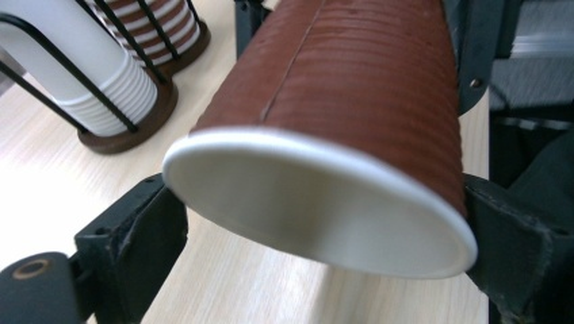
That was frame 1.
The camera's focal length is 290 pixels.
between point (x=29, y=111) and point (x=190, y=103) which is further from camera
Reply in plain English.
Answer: Point (x=29, y=111) is more distant.
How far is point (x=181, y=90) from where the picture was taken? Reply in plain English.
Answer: Estimated at 307 millimeters.
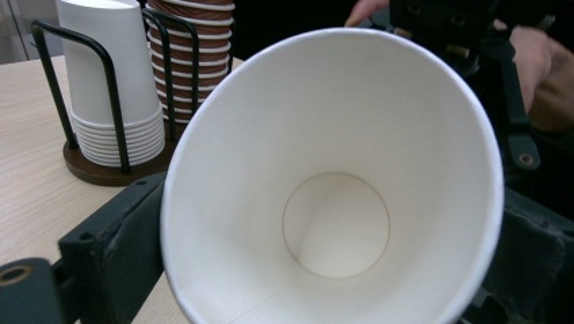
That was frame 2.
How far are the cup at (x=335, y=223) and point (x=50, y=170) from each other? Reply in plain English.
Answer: Close to 285 millimeters.
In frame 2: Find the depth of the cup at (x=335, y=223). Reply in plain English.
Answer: Its depth is about 110 millimeters.
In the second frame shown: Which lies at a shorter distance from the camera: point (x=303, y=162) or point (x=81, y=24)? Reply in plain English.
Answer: Pretty sure it's point (x=303, y=162).
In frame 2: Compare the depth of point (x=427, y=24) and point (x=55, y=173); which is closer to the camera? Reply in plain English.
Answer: The closer one is point (x=427, y=24).
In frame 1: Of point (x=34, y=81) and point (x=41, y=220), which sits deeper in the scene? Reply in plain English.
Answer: Point (x=34, y=81), by depth.
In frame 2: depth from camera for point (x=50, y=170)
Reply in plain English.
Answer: It's 269 millimeters away.
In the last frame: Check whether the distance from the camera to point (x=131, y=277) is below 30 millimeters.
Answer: Nope
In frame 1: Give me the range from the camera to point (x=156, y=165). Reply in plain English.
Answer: It's 255 millimeters away.
